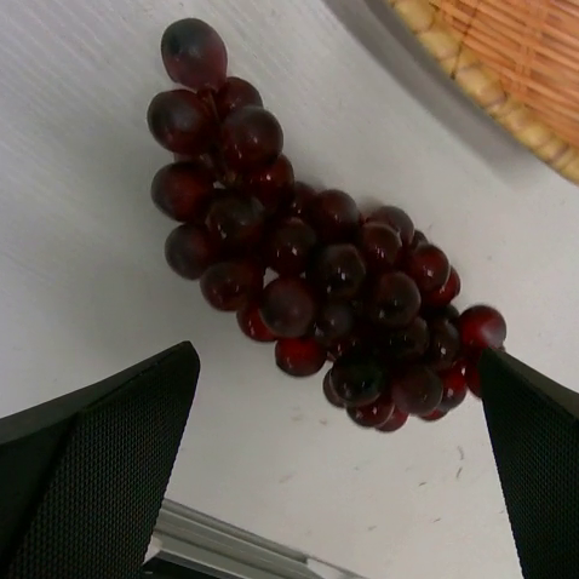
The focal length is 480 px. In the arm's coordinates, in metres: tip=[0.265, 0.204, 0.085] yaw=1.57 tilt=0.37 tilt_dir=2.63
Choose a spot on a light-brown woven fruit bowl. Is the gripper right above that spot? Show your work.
Light-brown woven fruit bowl: at (575, 75)
Where the gripper would land: (329, 320)
Error right in the picture: about 0.092 m
Error up in the picture: about 0.072 m
Picture right, in the arm's axes = (cos(yaw), sin(yaw)) = (cos(1.57), sin(1.57)) = (0.001, 1.000)
Picture up, in the arm's axes = (-sin(yaw), cos(yaw)) = (-1.000, 0.001)
Move = error right * picture right + error up * picture up = 0.092 * (0.001, 1.000) + 0.072 * (-1.000, 0.001) = (-0.072, 0.092) m
Target = tip + move = (0.265, 0.204) + (-0.072, 0.092) = (0.193, 0.296) m
Distance to move = sqrt((-0.072)^2 + 0.092^2) = 0.117 m
Lined up (within 0.02 m)? 0.117 >= 0.02, so no
